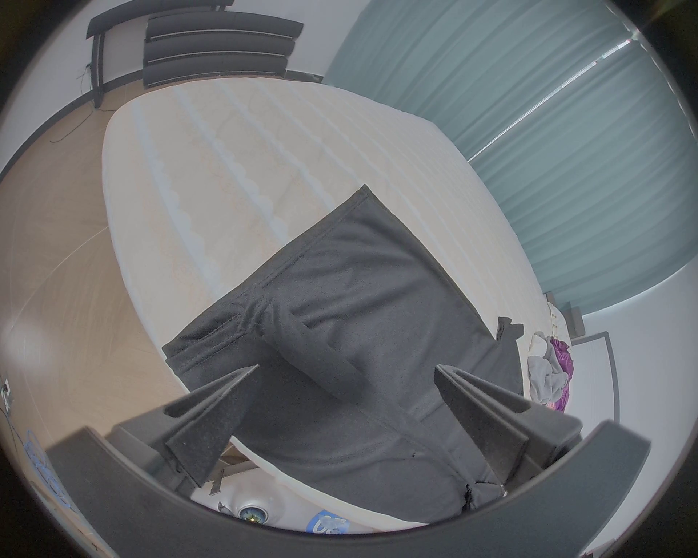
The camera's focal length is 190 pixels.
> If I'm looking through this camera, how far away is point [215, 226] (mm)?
147 millimeters or so.
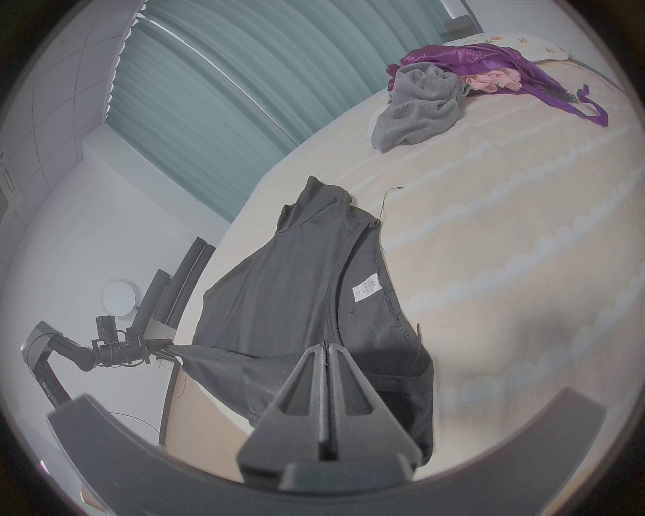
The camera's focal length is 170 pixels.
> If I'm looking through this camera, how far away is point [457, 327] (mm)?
106 millimeters or so.
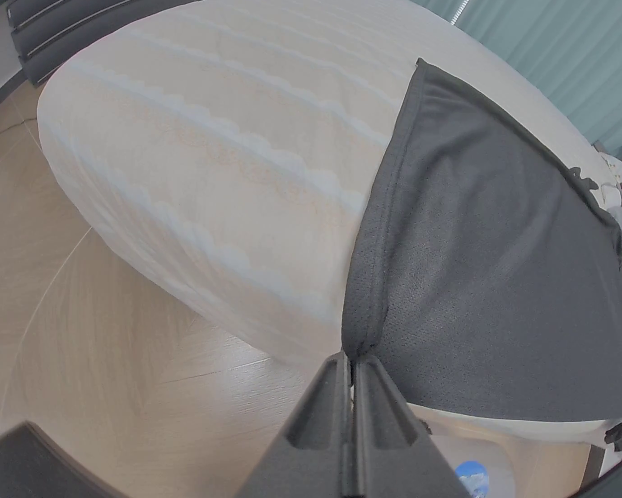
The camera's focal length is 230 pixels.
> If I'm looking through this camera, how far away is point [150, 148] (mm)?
150 millimeters or so.
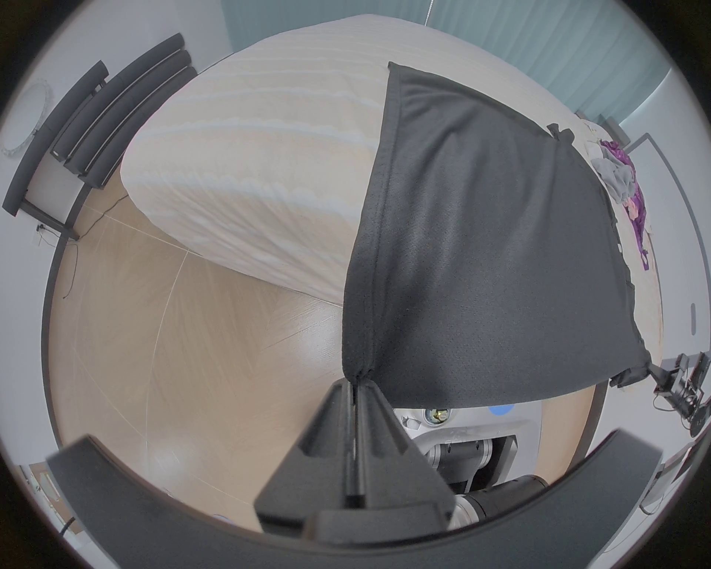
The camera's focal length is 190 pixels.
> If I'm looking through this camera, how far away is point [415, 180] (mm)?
140 millimeters or so.
